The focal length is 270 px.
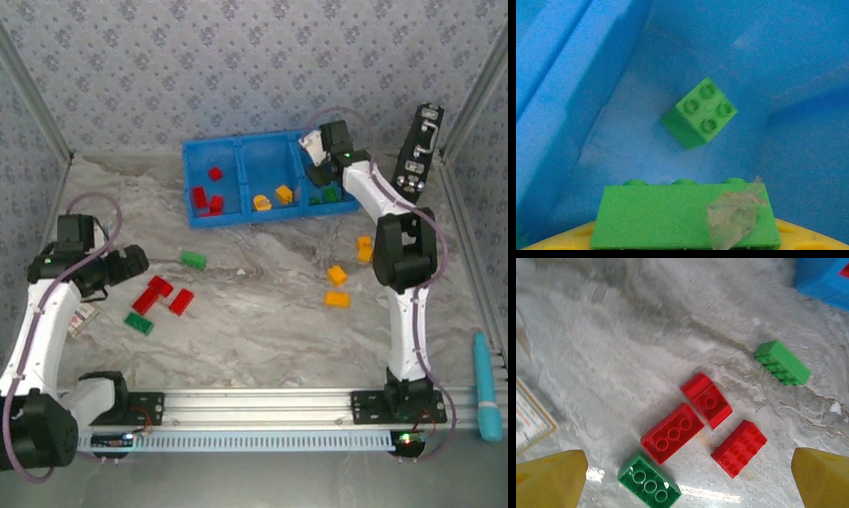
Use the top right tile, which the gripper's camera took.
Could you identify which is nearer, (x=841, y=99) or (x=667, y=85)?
(x=841, y=99)

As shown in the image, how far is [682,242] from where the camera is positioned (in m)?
0.07

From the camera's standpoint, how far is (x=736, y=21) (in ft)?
0.55

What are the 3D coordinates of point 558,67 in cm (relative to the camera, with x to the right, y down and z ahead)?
(-3.6, -1.7, 7.8)

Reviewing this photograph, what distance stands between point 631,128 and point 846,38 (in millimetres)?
144

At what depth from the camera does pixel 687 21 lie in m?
0.18

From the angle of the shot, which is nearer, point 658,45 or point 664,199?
point 664,199

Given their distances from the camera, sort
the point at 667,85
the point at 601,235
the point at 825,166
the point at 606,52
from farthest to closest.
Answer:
the point at 667,85, the point at 825,166, the point at 606,52, the point at 601,235

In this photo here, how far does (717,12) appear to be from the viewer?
166 mm

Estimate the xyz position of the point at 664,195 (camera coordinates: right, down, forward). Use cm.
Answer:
(-0.5, 2.0, 7.6)

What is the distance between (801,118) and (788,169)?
39 millimetres

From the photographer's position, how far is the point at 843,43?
153 mm

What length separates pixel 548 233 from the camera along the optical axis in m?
0.16

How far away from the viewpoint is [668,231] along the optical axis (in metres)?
0.07

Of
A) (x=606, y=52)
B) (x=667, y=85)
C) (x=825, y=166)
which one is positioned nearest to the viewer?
(x=606, y=52)

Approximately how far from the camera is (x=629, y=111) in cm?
19.4

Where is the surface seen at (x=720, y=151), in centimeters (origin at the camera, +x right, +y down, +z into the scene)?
(3.0, 2.1, 21.3)

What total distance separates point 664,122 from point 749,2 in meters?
0.09

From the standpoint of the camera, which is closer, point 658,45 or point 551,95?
point 551,95

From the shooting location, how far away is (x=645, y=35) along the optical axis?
0.673 ft

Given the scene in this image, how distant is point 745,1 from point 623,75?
0.10 metres

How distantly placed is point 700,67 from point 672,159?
0.08 meters
